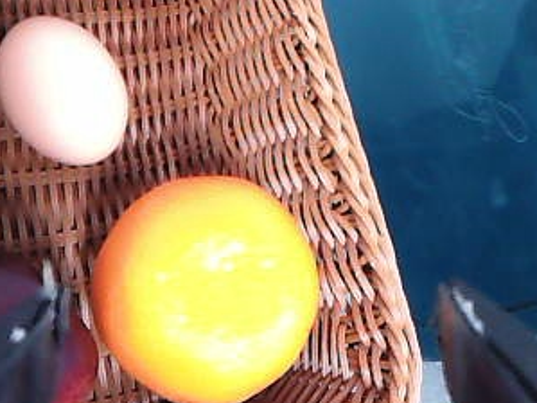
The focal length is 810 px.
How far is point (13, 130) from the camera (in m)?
0.317
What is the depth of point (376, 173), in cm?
37.7
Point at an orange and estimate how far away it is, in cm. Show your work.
Pixel: (207, 292)
Endpoints: (127, 370), (287, 209)
Span in pixels = sqrt((287 - 127)^2 + (370 - 209)^2) = 227 px
Physical span ≈ 7.4 cm
Distance from the camera = focal length * physical span / span in pixels = 810 * 7.4 / 227 = 26.4 cm
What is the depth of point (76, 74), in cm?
28.8
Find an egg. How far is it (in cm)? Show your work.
Pixel: (63, 96)
Endpoints: (6, 35), (118, 147)
Span in pixels = sqrt((118 - 6)^2 + (147 - 35)^2) = 158 px
Physical span ≈ 5.7 cm
Distance from the camera = focal length * physical span / span in pixels = 810 * 5.7 / 158 = 29.2 cm
